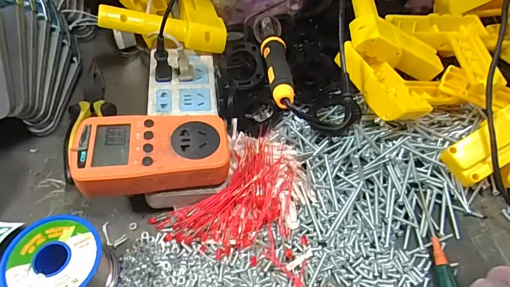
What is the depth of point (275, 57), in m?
0.333
